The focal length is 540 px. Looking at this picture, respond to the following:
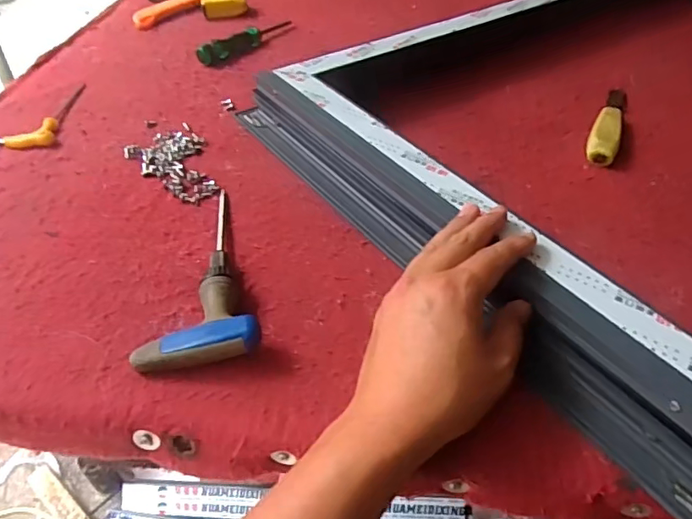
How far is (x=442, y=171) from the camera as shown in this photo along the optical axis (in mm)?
467

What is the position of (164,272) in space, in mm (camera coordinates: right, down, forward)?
(-155, 11, 458)

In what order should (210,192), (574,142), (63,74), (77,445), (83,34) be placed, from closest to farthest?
1. (77,445)
2. (210,192)
3. (574,142)
4. (63,74)
5. (83,34)

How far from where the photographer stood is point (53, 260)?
18.40 inches

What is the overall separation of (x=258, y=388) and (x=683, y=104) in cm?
66.1

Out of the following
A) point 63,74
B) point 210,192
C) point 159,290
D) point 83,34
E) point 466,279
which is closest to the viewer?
point 466,279

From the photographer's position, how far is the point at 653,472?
13.38 inches

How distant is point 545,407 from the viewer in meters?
0.366

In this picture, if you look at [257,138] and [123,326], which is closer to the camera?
[123,326]

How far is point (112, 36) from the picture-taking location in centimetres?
81.4

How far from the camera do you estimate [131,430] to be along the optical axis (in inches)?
14.45

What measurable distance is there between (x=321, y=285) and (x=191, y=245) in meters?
0.128

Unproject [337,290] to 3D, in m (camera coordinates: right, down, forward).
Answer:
(-0.007, 0.026, 0.447)

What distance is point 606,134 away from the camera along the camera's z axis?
1.983ft

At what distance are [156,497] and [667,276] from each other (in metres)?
0.983

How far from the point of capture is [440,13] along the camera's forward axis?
94.8cm

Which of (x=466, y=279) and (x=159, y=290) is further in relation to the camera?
(x=159, y=290)

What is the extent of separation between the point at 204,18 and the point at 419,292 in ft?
2.356

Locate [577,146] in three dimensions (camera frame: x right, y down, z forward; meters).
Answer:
(0.261, -0.127, 0.606)

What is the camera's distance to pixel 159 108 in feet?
2.162

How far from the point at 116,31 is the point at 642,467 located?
873 millimetres

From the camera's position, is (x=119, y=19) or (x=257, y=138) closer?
(x=257, y=138)

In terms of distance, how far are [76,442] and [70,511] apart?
2.844ft
